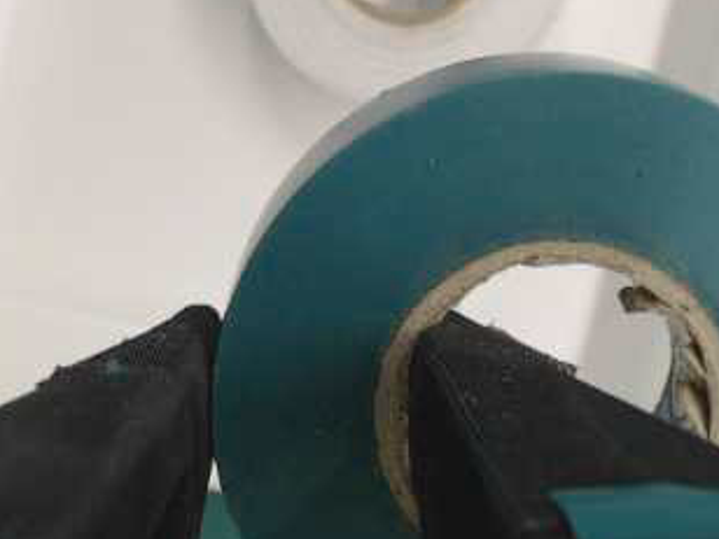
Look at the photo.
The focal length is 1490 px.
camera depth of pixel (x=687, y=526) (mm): 89
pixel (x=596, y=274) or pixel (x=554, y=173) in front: pixel (x=554, y=173)
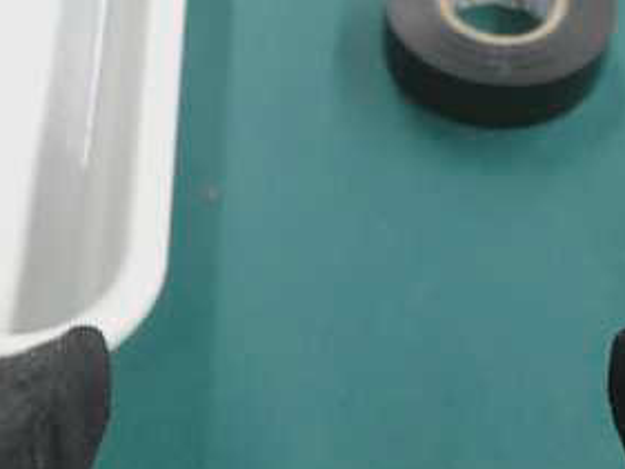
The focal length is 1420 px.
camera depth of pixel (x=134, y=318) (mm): 315
